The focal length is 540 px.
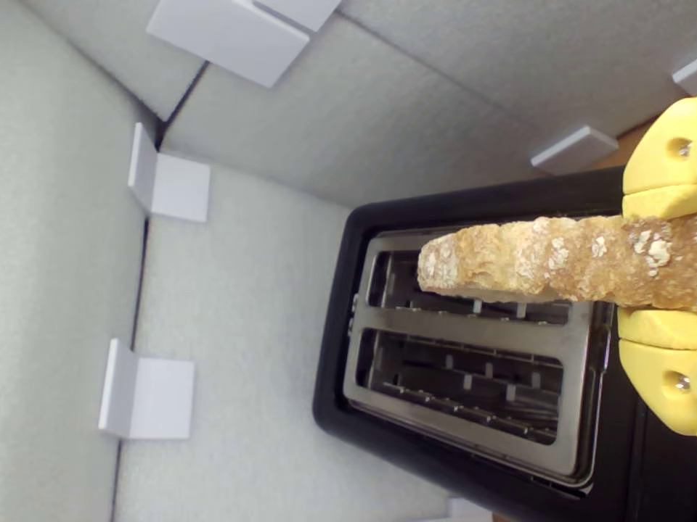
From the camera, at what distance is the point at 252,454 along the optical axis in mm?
569

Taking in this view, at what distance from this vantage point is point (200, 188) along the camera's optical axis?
2.121ft

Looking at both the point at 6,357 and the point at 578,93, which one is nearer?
the point at 6,357

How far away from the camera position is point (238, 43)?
511mm

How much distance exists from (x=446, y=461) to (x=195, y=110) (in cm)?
44.3

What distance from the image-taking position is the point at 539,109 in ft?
1.971

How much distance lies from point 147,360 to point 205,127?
0.270 metres

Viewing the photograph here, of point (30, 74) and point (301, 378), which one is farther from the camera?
point (301, 378)

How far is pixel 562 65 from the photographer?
54.7 centimetres

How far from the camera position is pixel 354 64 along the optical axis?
537mm

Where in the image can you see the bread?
[598,259]

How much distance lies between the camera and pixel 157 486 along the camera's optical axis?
501 millimetres

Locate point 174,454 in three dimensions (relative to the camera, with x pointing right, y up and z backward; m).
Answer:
(-0.171, -0.190, -0.525)

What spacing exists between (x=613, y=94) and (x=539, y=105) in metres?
0.075

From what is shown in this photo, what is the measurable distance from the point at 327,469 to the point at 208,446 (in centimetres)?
14.4

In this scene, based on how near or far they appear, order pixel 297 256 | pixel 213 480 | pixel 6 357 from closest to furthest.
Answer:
pixel 6 357
pixel 213 480
pixel 297 256

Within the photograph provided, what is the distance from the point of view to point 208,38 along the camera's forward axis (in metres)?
0.506

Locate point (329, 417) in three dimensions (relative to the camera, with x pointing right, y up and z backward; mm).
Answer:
(-20, -175, -596)
